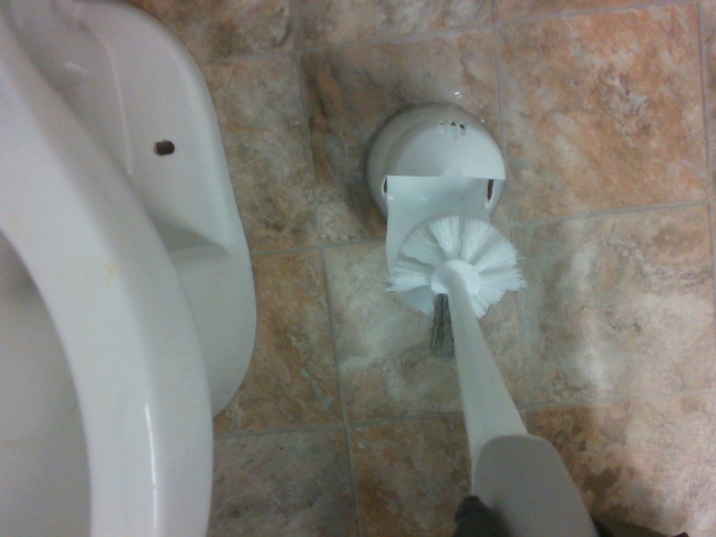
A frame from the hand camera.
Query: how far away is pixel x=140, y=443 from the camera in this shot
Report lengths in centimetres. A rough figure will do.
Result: Roughly 34cm.
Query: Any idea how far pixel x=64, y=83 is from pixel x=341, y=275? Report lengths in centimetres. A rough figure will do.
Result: Roughly 33cm.
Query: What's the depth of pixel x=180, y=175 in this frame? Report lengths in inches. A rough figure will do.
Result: Roughly 27in.
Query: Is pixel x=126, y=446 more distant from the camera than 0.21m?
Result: Yes.
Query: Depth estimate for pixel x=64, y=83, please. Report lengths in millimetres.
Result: Roughly 647mm.
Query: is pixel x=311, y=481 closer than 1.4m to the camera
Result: Yes.
